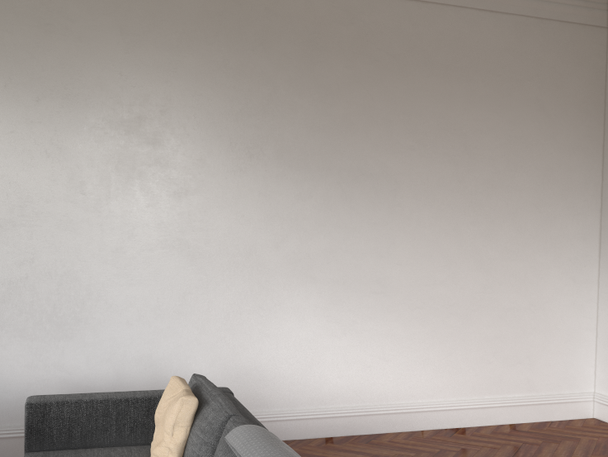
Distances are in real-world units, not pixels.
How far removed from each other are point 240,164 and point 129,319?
1.46 meters

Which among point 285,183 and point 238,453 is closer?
point 238,453

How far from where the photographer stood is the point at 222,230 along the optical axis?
18.8 feet

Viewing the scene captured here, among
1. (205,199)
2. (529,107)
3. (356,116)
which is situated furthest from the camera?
(529,107)

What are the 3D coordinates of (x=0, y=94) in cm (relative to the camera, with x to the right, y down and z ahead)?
(-213, -93, 527)

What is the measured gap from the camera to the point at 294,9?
5923mm

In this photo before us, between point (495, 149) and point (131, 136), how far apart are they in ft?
10.2

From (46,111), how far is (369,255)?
2718mm

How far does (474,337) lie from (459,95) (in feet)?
6.96

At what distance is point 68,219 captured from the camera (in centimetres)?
539

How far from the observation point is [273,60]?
19.3 ft

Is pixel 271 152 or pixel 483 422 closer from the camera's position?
pixel 271 152

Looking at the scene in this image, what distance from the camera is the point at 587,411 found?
22.2ft

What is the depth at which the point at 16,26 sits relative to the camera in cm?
530

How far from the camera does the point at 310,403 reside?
5.94 m

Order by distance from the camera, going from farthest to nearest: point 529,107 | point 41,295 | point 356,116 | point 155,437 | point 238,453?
1. point 529,107
2. point 356,116
3. point 41,295
4. point 155,437
5. point 238,453

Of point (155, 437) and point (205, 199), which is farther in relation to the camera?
point (205, 199)

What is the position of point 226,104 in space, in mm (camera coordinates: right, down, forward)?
(-599, -955, 5750)

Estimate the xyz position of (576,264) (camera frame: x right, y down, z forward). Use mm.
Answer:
(2536, 330, 6729)

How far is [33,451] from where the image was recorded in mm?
4263

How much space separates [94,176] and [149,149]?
1.49 ft

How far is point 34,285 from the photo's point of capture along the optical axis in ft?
17.4

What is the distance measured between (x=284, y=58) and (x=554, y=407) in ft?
13.0
